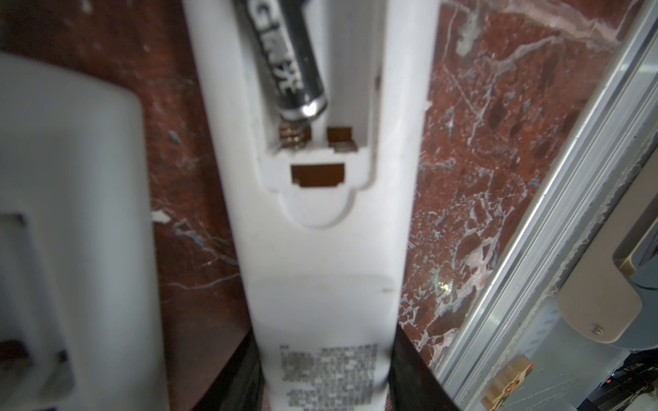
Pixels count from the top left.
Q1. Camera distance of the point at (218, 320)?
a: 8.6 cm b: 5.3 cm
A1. a: 8.6 cm

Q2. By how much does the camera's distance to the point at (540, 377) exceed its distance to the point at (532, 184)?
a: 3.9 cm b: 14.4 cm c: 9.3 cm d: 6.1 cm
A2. b: 14.4 cm

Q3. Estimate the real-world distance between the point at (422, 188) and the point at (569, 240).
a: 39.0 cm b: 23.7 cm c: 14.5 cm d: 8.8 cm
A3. c: 14.5 cm

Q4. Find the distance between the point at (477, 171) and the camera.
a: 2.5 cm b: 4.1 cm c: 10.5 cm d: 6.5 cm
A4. c: 10.5 cm

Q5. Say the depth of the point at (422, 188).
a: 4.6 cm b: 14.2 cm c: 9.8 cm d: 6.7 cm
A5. c: 9.8 cm

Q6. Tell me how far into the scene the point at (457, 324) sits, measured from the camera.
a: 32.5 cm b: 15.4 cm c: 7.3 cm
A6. b: 15.4 cm

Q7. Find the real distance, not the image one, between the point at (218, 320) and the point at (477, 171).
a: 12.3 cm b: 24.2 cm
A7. a: 12.3 cm

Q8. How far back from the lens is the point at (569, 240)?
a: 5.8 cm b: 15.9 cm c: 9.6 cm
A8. b: 15.9 cm

